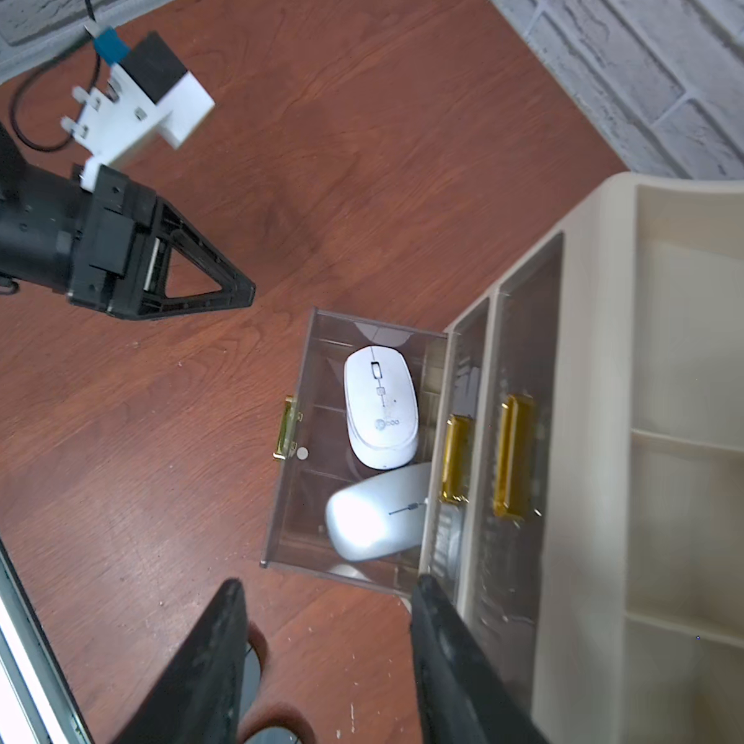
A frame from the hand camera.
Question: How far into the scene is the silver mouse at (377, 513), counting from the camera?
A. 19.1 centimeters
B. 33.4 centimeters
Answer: B. 33.4 centimeters

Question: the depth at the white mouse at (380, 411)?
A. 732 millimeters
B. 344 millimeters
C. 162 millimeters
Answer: B. 344 millimeters

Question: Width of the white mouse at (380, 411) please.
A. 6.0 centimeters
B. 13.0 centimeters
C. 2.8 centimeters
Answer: A. 6.0 centimeters

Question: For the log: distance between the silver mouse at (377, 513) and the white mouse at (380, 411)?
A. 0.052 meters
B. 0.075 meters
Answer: B. 0.075 meters

